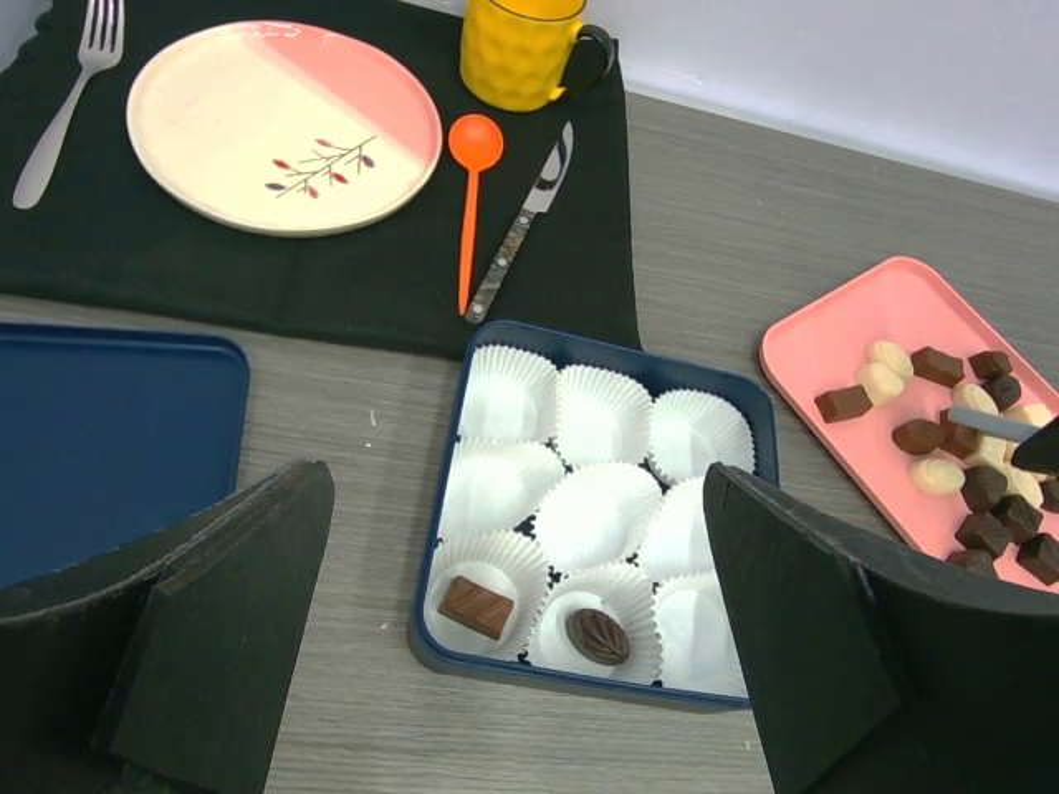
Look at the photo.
Operator: Would sliding the brown rectangular chocolate @ x=480, y=607 rightward in the image start closing the horizontal gap to the blue lid?
A: yes
B: no
Robot: B
Operator: Suppose someone rolled the blue lid directly at the dark oval chocolate @ x=598, y=634. Would it head toward the right or left of the photo?
A: right
B: left
Robot: A
Operator: Taking the top-left corner as the origin, which would have the minimum y pixel coordinate, the blue lid or the dark oval chocolate @ x=598, y=634?
A: the blue lid
B: the dark oval chocolate
Robot: A
